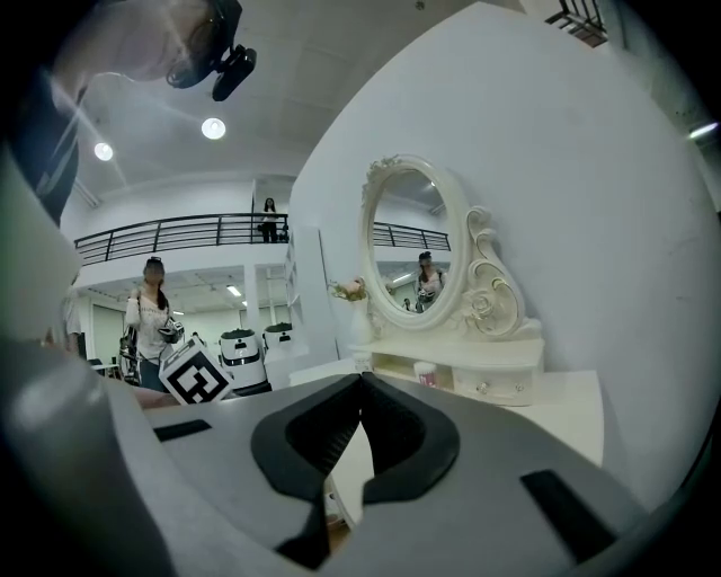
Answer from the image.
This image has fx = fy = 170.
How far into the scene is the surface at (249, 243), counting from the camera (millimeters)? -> 2976
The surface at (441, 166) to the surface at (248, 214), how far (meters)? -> 4.085
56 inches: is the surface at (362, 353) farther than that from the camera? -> no
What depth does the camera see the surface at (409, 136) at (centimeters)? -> 54.4
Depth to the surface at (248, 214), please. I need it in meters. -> 3.191
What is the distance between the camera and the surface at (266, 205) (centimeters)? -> 353.5
